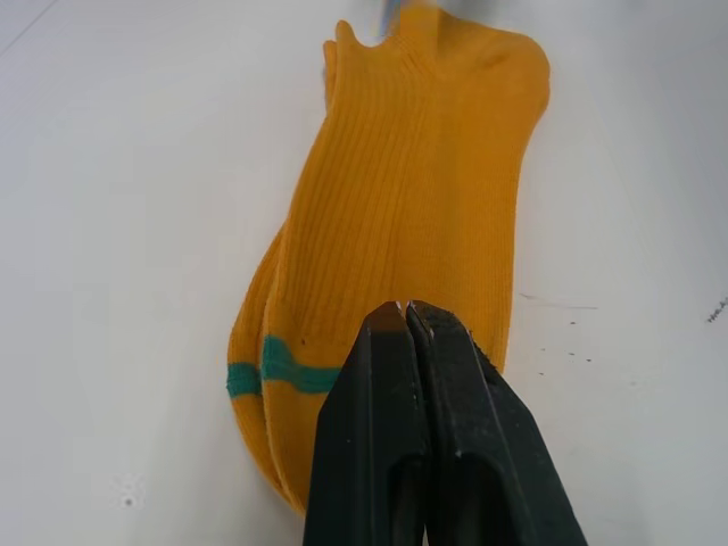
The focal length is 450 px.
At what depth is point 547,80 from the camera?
0.585 feet

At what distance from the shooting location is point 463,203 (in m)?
0.142

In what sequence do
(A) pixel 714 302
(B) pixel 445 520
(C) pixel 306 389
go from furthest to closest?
(A) pixel 714 302, (C) pixel 306 389, (B) pixel 445 520

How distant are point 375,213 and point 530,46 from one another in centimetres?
11.4

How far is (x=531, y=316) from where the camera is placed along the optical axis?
0.136 metres

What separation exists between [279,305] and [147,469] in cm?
6.6

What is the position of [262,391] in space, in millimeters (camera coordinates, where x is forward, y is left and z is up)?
(104, 24, -28)

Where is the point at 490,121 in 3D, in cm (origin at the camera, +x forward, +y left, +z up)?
(16.4, -4.7, 5.5)

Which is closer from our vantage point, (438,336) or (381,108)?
(438,336)

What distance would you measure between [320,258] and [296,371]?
31mm

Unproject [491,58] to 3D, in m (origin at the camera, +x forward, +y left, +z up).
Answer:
(0.178, -0.051, 0.085)

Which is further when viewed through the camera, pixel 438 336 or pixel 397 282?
pixel 397 282

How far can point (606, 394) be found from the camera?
125 millimetres

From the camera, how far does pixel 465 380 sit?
6.6cm

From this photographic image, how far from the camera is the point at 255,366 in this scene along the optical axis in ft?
0.357

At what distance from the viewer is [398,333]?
75 millimetres

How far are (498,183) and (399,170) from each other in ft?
0.113

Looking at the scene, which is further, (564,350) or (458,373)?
(564,350)

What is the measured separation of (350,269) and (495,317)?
0.140 ft

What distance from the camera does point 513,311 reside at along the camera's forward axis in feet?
0.448

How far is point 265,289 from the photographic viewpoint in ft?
0.398

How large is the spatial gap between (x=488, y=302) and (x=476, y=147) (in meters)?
0.061

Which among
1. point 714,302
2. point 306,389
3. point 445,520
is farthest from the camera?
point 714,302
